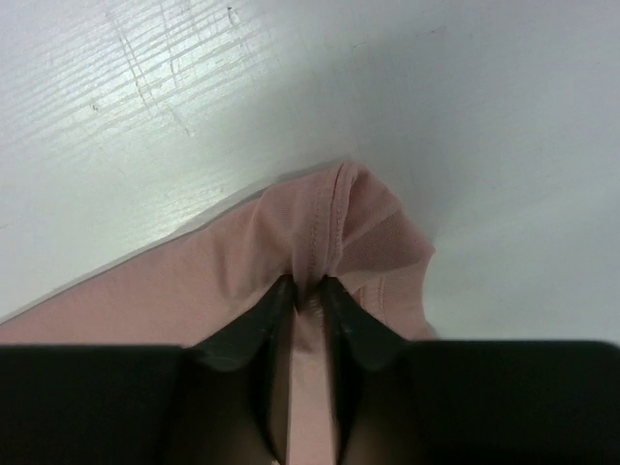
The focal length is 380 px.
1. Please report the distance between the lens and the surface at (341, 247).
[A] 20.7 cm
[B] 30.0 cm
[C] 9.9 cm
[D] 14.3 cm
[D] 14.3 cm
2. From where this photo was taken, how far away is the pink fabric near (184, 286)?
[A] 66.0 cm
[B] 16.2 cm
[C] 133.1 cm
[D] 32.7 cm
[B] 16.2 cm
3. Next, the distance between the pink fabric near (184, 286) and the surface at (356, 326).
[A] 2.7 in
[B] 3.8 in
[B] 3.8 in
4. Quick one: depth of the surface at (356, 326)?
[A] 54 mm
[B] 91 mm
[B] 91 mm
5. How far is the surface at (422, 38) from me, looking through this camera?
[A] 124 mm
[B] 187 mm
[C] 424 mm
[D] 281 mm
[A] 124 mm
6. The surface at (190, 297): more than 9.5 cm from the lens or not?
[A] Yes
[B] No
[A] Yes
